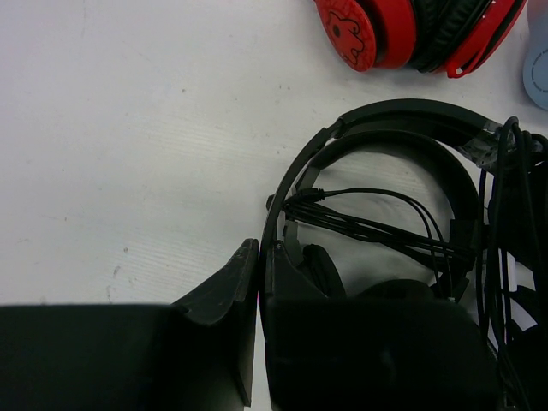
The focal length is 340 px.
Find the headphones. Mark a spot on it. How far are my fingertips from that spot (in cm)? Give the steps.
Where the fingertips would meet: at (263, 246), depth: about 14.9 cm
Headphones: at (434, 36), depth: about 23.7 cm
Ahead = object depth - fingertip depth = 23.7 - 14.9 = 8.8 cm
Right of the fingertips: about 11.9 cm
Down from the fingertips: about -14.1 cm
Straight-line distance = sqrt(ahead^2 + right^2 + down^2) = sqrt(8.8^2 + 11.9^2 + (-14.1)^2) = 20.4 cm
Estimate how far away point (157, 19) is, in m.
0.297
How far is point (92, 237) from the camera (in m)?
0.303
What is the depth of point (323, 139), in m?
0.133
